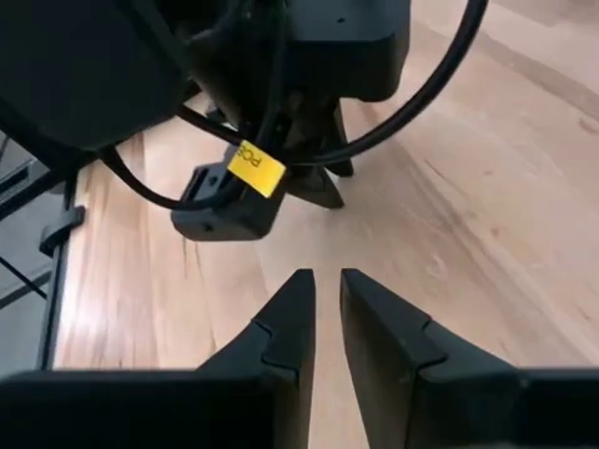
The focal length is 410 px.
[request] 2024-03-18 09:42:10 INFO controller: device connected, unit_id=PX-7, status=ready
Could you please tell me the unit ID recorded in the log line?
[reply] The unit ID is PX-7.
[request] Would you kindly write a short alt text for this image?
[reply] A wrist-camera view of black gripper fingers over a wooden surface, with another black device and its cables nearby.
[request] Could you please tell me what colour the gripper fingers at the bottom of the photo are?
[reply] The gripper fingers at the bottom are black.
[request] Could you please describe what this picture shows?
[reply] The picture shows a pair of dark gripper fingers pointing over a light wooden surface, with a black mechanical device, looping black cables and a small yellow label above them.
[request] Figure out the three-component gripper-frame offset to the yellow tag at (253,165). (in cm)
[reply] Move 2.5 centimetres left, 1.9 centimetres up and 7.4 centimetres forward.
